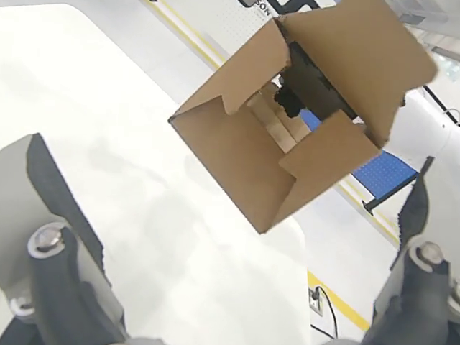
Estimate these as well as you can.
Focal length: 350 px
For a 4 in opening, is the cardboard at pixel [264, 157] narrow enough? (Y/N)
Y
How far off is the cardboard at pixel [264, 157] from whoever took this picture?
7 in
